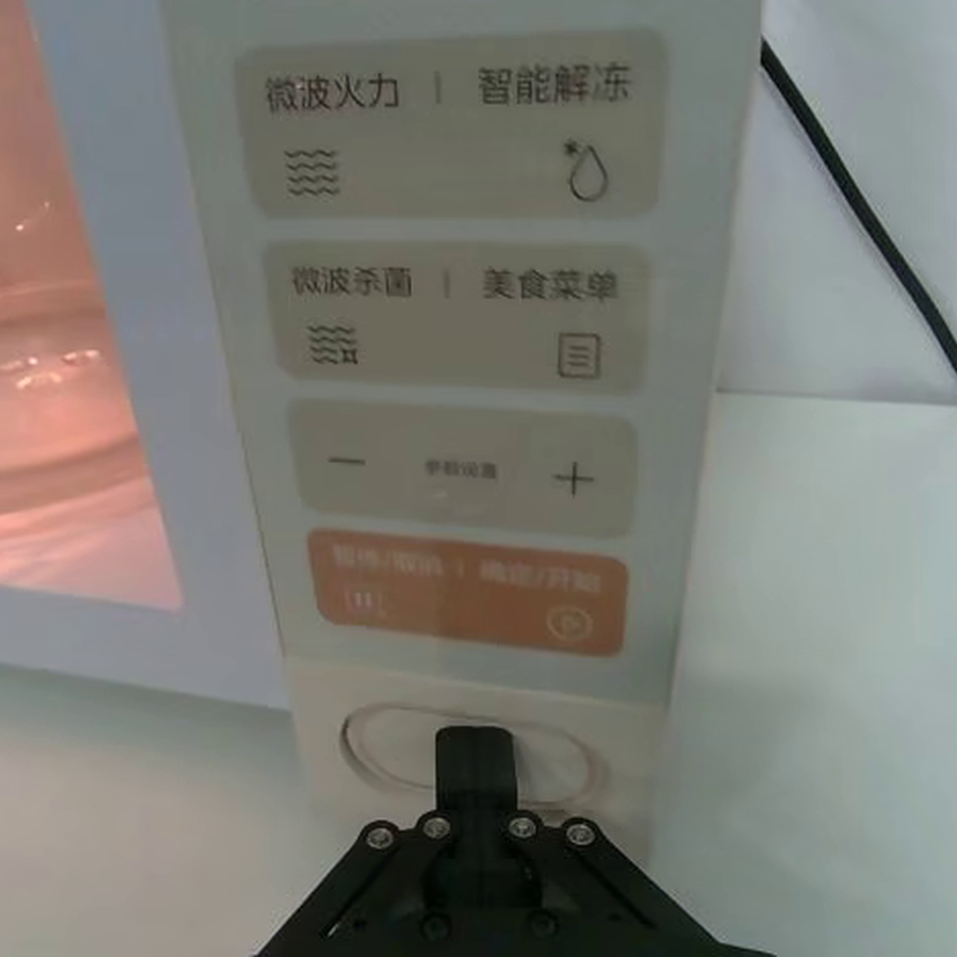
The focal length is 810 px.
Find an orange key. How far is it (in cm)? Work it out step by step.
Location: (465, 594)
Opposite edges: (311, 572), (624, 609)
Size in pixels = √((624 − 311)² + (609 − 572)²) = 315 px
Real size ≈ 5.9 cm
Depth = focal length × real size ÷ size in pixels = 810 × 5.9 ÷ 315 = 15.2 cm
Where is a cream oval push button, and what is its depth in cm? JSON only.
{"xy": [395, 743], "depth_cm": 17.5}
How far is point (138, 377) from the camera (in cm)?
14.4
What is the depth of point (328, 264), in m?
0.12
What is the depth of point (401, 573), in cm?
15.1
